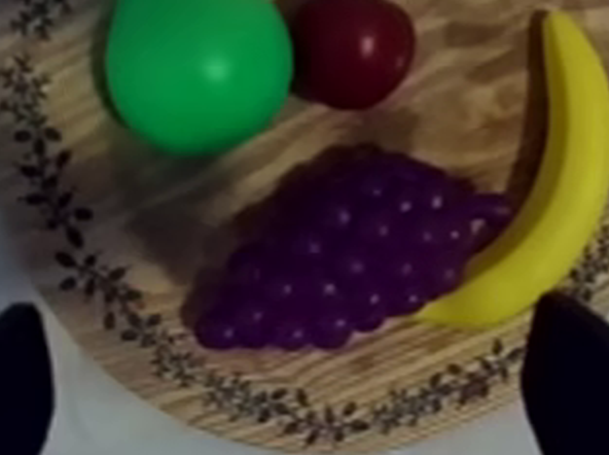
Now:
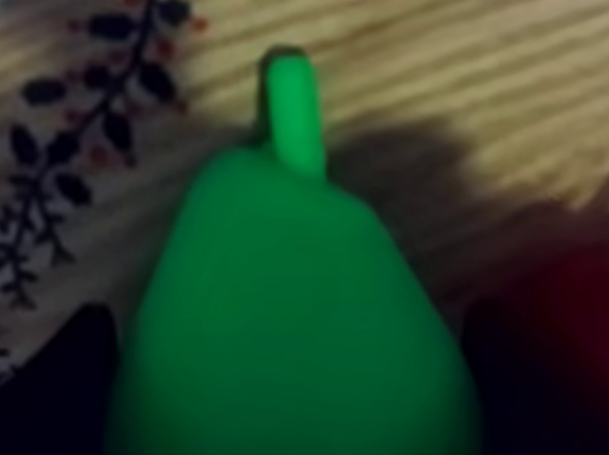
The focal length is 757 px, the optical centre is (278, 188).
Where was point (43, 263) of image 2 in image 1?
[57, 14]
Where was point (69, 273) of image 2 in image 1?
[68, 19]
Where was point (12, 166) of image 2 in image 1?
out of view
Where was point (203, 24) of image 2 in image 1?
out of view
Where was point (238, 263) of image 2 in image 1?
out of view
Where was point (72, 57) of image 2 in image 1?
out of view
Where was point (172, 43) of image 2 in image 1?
out of view
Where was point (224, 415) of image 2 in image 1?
[142, 0]
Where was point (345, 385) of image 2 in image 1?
out of view
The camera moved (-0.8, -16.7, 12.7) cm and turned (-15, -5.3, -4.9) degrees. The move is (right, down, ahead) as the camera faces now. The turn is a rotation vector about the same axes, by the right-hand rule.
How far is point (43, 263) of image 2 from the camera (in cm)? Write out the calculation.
Same point in image 1: (57, 14)
Lens distortion: too large to triangulate
Depth: about 14.4 cm
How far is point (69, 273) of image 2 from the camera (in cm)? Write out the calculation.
Same point in image 1: (68, 19)
Lens distortion: too large to triangulate
Depth: about 14.6 cm
